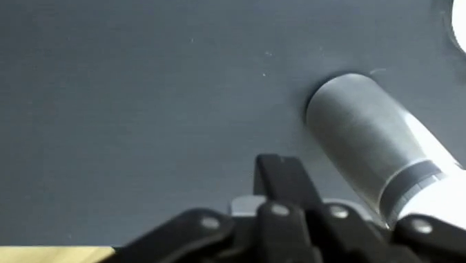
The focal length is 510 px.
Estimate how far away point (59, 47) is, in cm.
53.8
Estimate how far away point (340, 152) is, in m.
0.500
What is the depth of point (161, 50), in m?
0.550
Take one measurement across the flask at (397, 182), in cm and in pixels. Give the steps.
Actual size ≈ 8.1 cm
Edges: (374, 210), (436, 138)
Apparent size = √((436 - 374)² + (210 - 138)²) = 95 px
